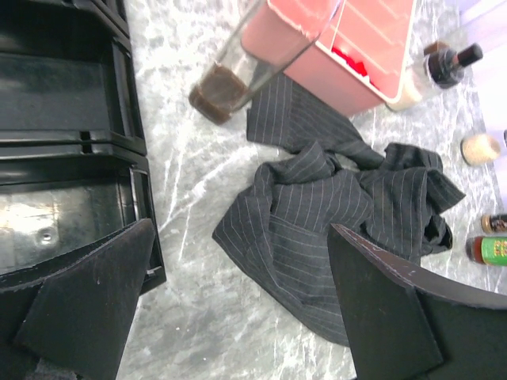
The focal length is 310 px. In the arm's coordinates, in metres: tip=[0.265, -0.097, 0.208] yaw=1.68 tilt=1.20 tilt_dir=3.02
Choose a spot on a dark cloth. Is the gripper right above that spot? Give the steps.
Dark cloth: at (272, 231)
Spot straight below the gripper: (154, 250)
Offset right in the picture ≈ 0.115 m
Offset up in the picture ≈ 0.023 m
Picture right, in the arm's axes = (cos(yaw), sin(yaw)) = (cos(1.68), sin(1.68)) = (-0.109, 0.994)
Picture up, in the arm's axes = (-sin(yaw), cos(yaw)) = (-0.994, -0.109)
Move = offset right · picture right + offset up · picture up = 0.115 · (-0.109, 0.994) + 0.023 · (-0.994, -0.109) = (-0.035, 0.112) m
New position = tip + move = (0.265, -0.097) + (-0.035, 0.112) = (0.230, 0.015) m
Distance to move = √((-0.035)² + 0.112²) = 0.117 m
Lined up (within 0.02 m)? 0.117 ≥ 0.02, so no
